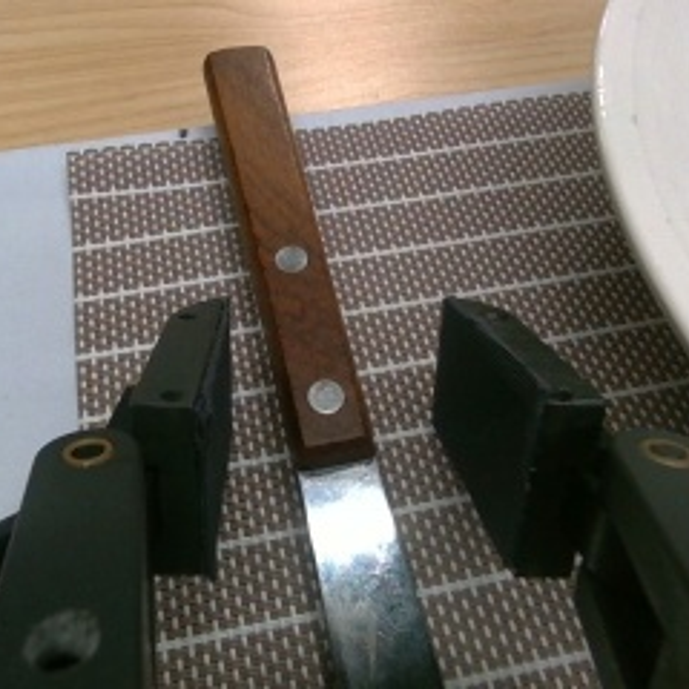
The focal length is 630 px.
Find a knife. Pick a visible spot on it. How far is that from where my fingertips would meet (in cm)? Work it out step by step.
Where the fingertips would meet: at (328, 355), depth: about 11.2 cm
Knife: at (371, 604), depth: about 9.3 cm
Ahead = object depth - fingertip depth = 9.3 - 11.2 = -1.9 cm
Right of the fingertips: about 0.5 cm
Down from the fingertips: about 3.7 cm
Total distance = sqrt(ahead^2 + right^2 + down^2) = sqrt((-1.9)^2 + 0.5^2 + 3.7^2) = 4.2 cm
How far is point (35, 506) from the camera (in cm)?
6.1
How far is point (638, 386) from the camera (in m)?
0.113
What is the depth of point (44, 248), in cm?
12.9
